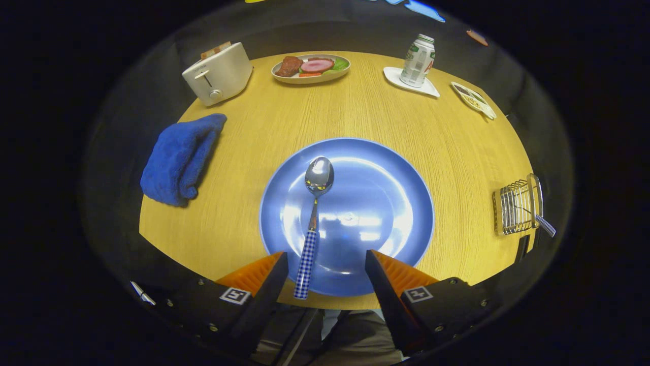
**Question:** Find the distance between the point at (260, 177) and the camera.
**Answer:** 8.2in

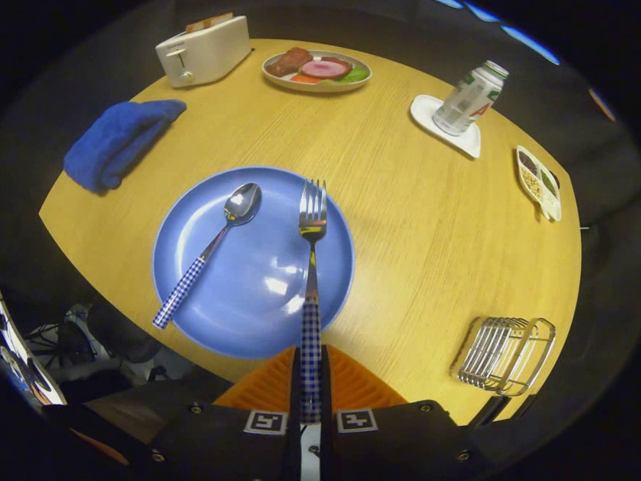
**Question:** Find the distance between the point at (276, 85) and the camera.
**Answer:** 10.6in

